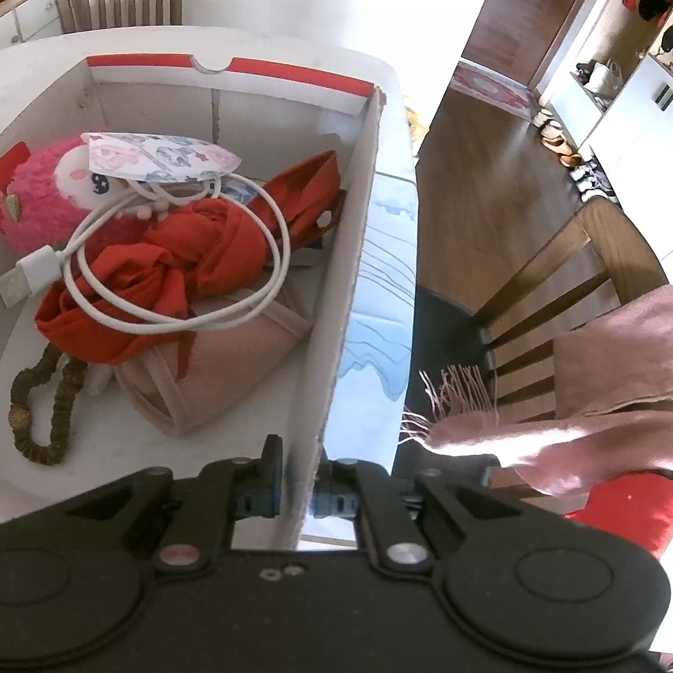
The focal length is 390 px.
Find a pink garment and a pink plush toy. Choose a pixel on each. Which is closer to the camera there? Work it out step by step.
Pink garment: at (230, 361), depth ≈ 18.5 cm
Pink plush toy: at (51, 192), depth ≈ 14.3 cm
Compare the depths: 14.3 < 18.5
Closer: pink plush toy
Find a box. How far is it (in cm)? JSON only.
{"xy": [293, 106], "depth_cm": 21.0}
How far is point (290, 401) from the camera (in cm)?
21.2
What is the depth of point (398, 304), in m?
0.258
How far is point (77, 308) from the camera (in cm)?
13.4
